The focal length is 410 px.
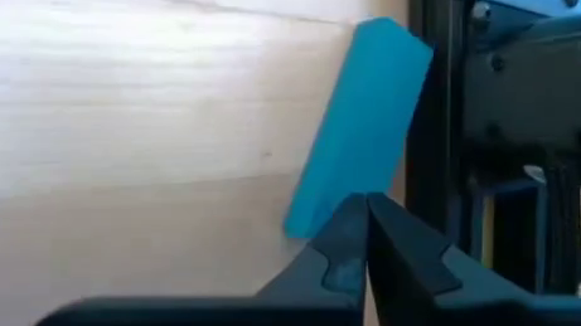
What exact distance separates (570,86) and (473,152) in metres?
0.040

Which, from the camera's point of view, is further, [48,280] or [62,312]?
[48,280]

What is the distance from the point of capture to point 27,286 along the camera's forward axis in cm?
10.2

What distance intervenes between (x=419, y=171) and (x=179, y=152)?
0.079 m

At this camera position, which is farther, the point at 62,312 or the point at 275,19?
the point at 275,19

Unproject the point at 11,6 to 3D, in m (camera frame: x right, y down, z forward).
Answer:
(-0.061, -0.034, 0.094)

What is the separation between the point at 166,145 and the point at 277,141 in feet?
0.104

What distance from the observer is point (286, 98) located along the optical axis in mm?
124

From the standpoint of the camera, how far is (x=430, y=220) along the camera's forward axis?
0.138 meters

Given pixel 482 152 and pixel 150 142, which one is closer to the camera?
pixel 150 142

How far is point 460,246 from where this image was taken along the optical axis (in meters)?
0.136

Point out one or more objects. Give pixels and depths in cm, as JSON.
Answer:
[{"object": "flat blue block", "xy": [358, 122], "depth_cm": 12.6}]

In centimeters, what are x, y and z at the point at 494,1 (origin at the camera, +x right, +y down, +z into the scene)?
(6.5, -5.1, 12.2)

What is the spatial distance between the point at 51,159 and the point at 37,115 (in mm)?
10

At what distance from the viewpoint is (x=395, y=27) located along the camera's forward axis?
12.5 cm

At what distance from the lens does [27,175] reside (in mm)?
99

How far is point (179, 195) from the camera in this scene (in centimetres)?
11.4

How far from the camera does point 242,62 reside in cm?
11.7
